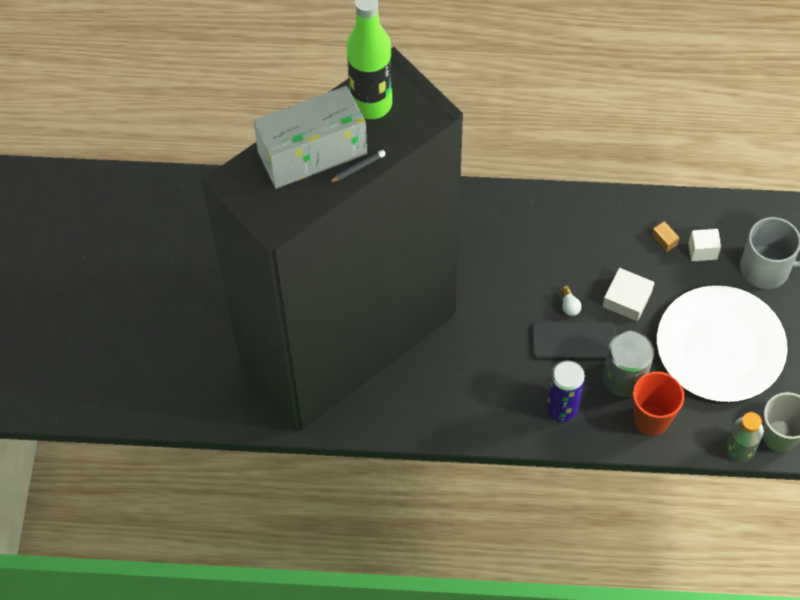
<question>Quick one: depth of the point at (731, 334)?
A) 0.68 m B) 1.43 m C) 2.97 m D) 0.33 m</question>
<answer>C</answer>
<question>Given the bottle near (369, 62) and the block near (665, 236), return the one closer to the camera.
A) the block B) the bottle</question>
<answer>B</answer>
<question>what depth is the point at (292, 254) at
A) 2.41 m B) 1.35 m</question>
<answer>A</answer>
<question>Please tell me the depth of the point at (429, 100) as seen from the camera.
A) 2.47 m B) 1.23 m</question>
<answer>A</answer>
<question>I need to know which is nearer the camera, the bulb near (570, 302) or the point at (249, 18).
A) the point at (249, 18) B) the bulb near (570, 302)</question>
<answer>B</answer>
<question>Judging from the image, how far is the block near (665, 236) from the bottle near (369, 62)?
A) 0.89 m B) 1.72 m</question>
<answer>A</answer>
